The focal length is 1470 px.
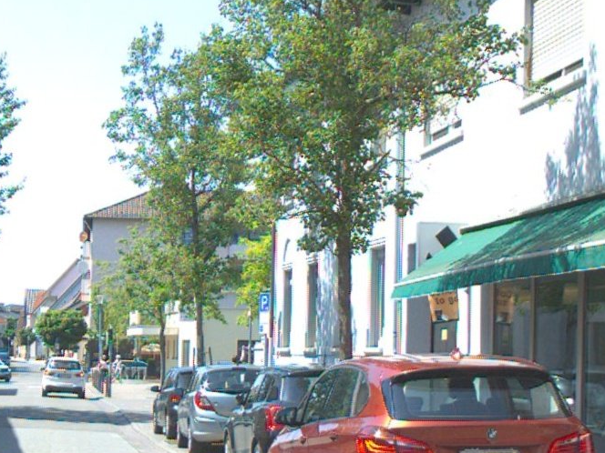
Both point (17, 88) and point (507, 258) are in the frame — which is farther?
point (17, 88)

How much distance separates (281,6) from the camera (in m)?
15.0

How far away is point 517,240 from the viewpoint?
16.7 meters

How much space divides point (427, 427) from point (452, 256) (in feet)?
29.5

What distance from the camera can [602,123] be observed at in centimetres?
1678

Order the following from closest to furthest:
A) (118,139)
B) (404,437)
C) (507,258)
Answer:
(404,437) → (507,258) → (118,139)

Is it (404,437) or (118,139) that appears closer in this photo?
(404,437)

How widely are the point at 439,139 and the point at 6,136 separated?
19926mm

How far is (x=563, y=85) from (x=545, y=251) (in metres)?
3.66

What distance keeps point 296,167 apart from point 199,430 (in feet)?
31.6

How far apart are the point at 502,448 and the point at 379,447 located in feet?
2.74

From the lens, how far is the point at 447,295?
20.8 metres

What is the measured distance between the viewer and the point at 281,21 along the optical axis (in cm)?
1486

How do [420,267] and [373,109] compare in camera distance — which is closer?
[373,109]

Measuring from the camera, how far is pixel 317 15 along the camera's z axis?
52.1ft

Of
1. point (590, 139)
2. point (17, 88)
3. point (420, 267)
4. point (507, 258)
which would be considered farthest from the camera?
point (17, 88)

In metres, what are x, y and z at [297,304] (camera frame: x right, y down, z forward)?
(-0.12, 1.61, 32.35)

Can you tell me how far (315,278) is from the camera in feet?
103

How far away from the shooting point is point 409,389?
10.7 metres

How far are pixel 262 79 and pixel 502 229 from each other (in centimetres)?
447

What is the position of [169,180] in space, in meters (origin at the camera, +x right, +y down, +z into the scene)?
(-2.52, -0.84, 27.87)

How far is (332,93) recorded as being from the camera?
14962 millimetres

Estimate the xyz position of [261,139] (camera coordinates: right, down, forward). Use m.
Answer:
(-0.41, -0.83, 14.93)
